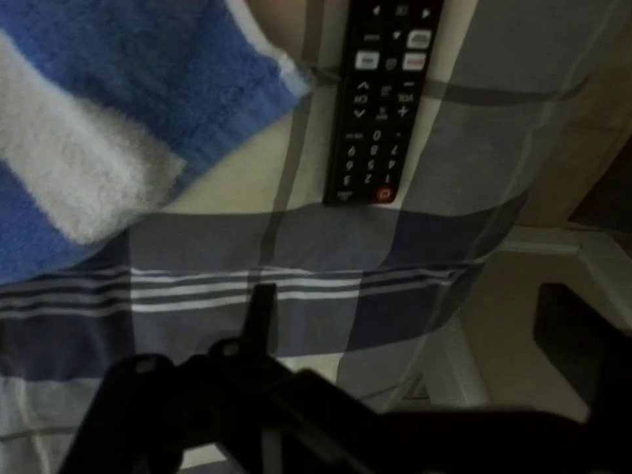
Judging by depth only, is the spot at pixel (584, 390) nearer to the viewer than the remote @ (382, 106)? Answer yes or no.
Yes.
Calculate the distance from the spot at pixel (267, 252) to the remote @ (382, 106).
~4.5 in.
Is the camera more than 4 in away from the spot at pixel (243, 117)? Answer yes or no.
Yes.
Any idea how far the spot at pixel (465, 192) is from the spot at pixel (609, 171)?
~42.4 in.
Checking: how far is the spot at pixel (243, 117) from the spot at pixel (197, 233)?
~3.3 in.
